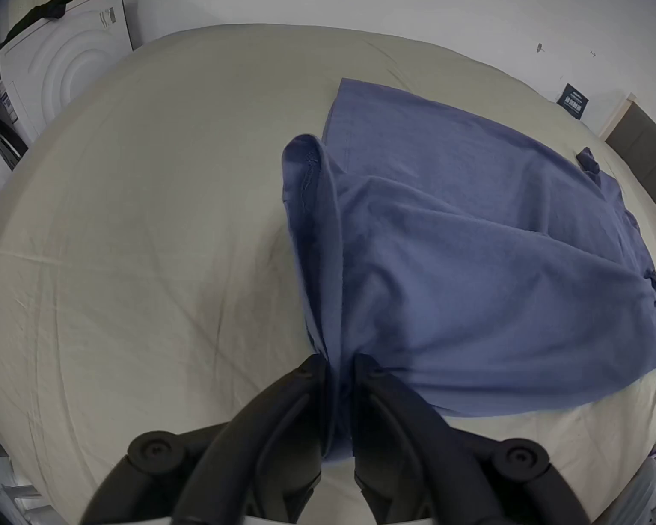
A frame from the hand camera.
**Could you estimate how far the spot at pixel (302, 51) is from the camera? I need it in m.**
0.321 metres

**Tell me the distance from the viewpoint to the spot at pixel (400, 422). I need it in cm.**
5.9 centimetres

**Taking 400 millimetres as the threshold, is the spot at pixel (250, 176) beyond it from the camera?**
nope

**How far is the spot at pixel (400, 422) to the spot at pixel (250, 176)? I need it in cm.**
17.6 centimetres

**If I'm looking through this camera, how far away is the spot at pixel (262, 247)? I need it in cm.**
14.5 centimetres

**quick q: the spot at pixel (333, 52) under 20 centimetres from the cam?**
nope

